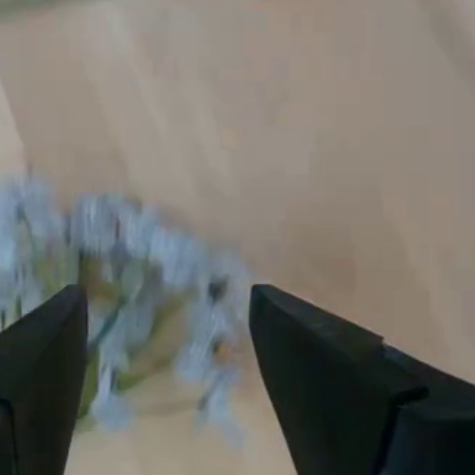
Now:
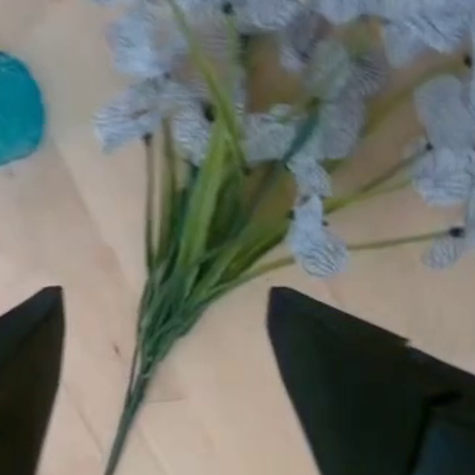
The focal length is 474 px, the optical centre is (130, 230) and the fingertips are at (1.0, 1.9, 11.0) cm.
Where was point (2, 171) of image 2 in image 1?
out of view
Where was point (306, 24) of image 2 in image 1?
[117, 254]
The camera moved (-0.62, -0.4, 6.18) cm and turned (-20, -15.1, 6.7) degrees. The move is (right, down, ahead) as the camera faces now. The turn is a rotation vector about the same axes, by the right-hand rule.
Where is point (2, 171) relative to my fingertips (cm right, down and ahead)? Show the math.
Match in image 1: out of view, so can't triangulate
Depth by eye ≈ 25.6 cm
Right of the camera = (x − centre x) × depth ÷ focal length = (2 − 130) × 25.6 ÷ 474 = -6.9 cm
Down from the camera = (y − centre y) × depth ÷ focal length = (171 − 230) × 25.6 ÷ 474 = -3.2 cm
Offset = (right, down, depth) − fingertips = (-6.9, -3.2, 25.6) − (1.0, 1.9, 11.0) = (-7.9, -5.1, 14.6) cm
If I closed now, would that point be between the fingertips? no
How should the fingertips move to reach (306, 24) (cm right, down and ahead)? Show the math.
Match in image 1: (117, 254)
Lens distortion: small
With the camera's turn undone = (117, 254) rotated by (20, 15.1, -6.7) degrees = (240, 75)
Parallax in x = 240 − 306 = -66 px
Pixels from centre = 240 − 130 = 110 px
Depth = (focal length × move right − pixels from centre × move ahead) ÷ parallax = (474 × (-0.62) − 110 × 6.18) ÷ (-66) = (-293.88 − 679.8) ÷ (-66) = -973.68 ÷ (-66) = 14.8 cm
Right of the camera = (x − centre x) × depth ÷ focal length = (306 − 130) × 14.8 ÷ 474 = 5.5 cm
Down from the camera = (y − centre y) × depth ÷ focal length = (24 − 230) × 14.8 ÷ 474 = -6.4 cm
Offset = (right, down, depth) − fingertips = (5.5, -6.4, 14.8) − (1.0, 1.9, 11.0) = (4.5, -8.3, 3.8) cm
If I closed now, would that point be between the fingertips? no
